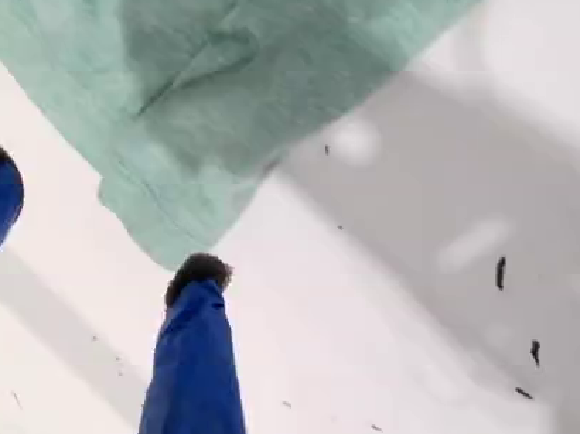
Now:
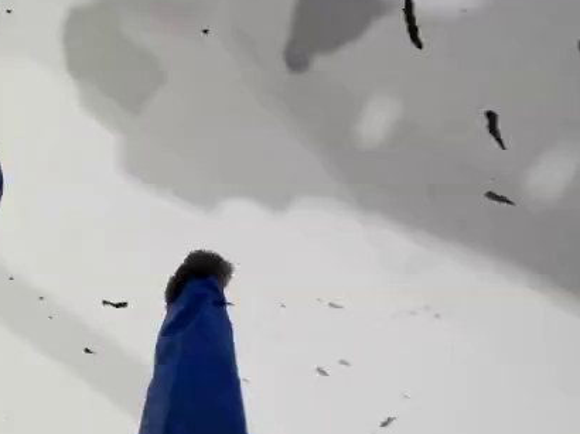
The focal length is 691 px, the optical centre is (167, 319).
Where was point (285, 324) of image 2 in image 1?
[329, 431]
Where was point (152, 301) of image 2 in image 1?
hidden
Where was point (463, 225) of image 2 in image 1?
[487, 404]
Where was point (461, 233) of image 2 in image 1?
[484, 408]
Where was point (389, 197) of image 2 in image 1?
[440, 372]
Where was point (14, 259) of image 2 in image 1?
[105, 328]
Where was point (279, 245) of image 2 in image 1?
[344, 379]
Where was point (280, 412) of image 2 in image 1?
out of view
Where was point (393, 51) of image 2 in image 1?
[473, 289]
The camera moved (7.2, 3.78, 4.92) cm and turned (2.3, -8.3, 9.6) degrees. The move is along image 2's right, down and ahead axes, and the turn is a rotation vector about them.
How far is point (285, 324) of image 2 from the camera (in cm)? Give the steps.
In image 1: (329, 431)
Lens distortion: small
With the camera's turn undone = (329, 431) rotated by (-2.3, 8.3, -9.6) degrees = (460, 427)
Parallax in x = 460 - 285 = 175 px
Pixels from centre = 460 - 167 = 293 px
Depth = (focal length * move right - pixels from centre * move ahead) / parallax = (691 * 7.2 - 293 * 4.92) / 175 = (4975.2 - 1441.56) / 175 = 3533.64 / 175 = 20.2 cm
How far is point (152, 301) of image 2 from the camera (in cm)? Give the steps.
In image 1: hidden, so can't triangulate
Estimated depth ~ 22.4 cm
